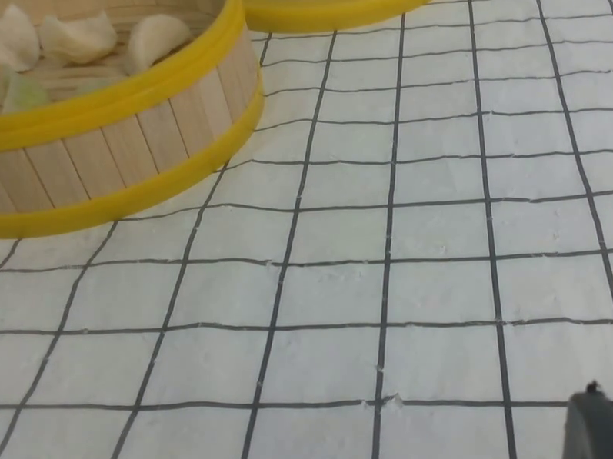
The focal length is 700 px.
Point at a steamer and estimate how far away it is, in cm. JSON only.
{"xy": [83, 161], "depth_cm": 35.3}
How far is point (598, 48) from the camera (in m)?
0.457
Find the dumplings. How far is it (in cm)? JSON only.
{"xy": [77, 37], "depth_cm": 44.0}
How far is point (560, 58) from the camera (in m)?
0.454
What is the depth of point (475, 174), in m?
0.373
